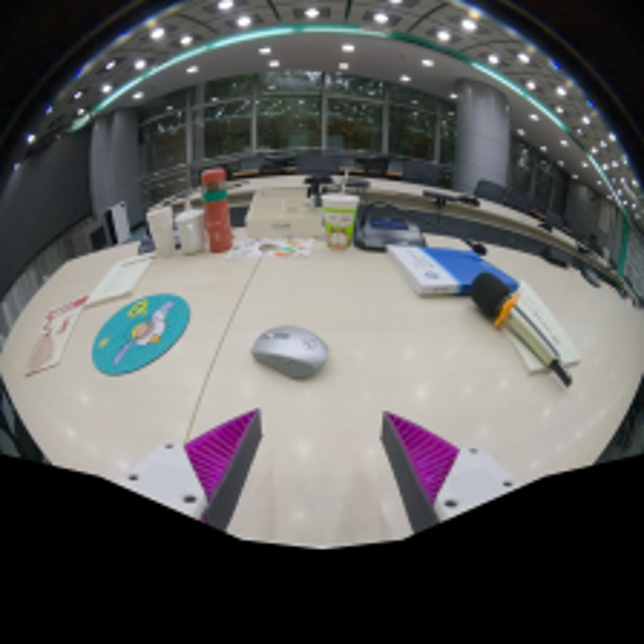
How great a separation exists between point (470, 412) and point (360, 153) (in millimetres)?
5471

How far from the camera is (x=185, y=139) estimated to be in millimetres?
3408

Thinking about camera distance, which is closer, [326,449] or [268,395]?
[326,449]

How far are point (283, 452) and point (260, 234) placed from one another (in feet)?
1.997

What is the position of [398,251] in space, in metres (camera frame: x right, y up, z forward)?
(0.180, 0.165, 0.564)

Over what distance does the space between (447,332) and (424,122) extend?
5968 millimetres

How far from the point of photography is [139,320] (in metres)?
0.375

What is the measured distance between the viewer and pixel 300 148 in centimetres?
414.0

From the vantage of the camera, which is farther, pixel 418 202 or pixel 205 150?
pixel 205 150

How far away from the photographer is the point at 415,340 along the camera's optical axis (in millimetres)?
355

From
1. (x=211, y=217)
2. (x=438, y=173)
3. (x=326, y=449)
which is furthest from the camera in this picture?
(x=438, y=173)

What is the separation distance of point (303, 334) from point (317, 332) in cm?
6.0

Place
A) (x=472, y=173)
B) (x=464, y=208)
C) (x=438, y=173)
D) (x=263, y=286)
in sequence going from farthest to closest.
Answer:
(x=472, y=173), (x=438, y=173), (x=464, y=208), (x=263, y=286)

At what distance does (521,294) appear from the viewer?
461mm

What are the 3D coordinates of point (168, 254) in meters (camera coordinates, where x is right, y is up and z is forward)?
(-0.443, 0.192, 0.606)

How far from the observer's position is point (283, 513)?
0.563ft

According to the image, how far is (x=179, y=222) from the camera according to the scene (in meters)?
0.544

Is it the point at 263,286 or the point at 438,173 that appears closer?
the point at 263,286

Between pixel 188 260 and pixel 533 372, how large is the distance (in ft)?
2.597

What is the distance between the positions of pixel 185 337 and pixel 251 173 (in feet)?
11.330

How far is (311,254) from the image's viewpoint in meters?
0.590

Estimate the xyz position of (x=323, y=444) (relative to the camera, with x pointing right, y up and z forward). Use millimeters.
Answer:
(1, -123, 232)

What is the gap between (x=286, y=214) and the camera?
0.681 m
